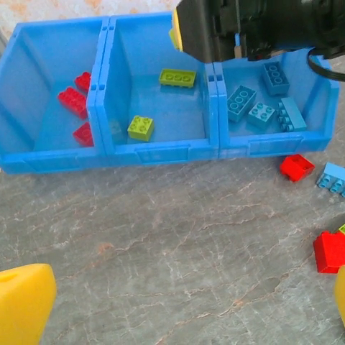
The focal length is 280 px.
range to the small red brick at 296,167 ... 38 centimeters
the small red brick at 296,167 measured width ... 4 centimeters
